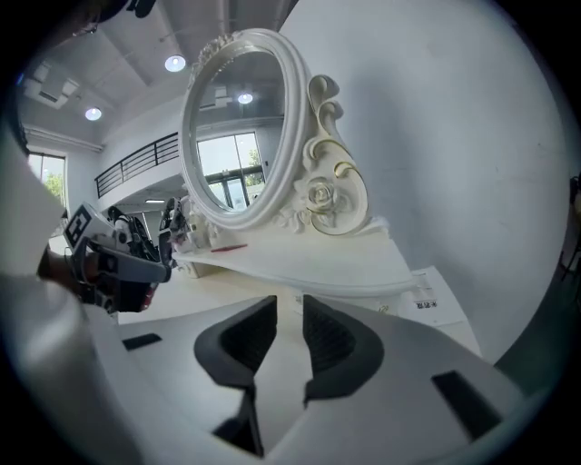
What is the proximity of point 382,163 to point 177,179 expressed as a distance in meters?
4.712

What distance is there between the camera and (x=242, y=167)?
385.5cm

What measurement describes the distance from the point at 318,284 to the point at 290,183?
200 mm

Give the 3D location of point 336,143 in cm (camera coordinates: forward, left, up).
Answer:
(20.6, -7.8, 15.0)

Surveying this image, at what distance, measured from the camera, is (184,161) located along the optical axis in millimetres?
424

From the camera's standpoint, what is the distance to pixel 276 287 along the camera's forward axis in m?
0.312

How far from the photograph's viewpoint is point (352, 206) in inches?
9.20

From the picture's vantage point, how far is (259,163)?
13.064 ft

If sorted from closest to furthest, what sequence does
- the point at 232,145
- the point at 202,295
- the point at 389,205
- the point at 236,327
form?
the point at 236,327
the point at 202,295
the point at 389,205
the point at 232,145

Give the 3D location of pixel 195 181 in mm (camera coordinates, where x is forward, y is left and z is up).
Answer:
(445, 362, 187)

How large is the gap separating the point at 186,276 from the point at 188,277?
16 mm

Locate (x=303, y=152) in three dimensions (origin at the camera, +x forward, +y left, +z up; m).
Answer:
(0.234, -0.024, 0.146)

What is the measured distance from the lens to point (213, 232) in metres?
0.466

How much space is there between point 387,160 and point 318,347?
527mm

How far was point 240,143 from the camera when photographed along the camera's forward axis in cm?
365.2

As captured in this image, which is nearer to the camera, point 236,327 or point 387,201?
point 236,327

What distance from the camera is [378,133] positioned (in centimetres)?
36.2

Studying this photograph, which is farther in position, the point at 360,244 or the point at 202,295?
the point at 202,295

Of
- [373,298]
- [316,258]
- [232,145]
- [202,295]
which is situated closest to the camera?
[373,298]

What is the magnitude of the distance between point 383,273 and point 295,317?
164 millimetres

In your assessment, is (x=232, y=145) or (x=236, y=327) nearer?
(x=236, y=327)

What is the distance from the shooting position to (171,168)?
2.926 m

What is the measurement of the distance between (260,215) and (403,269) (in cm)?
29.4
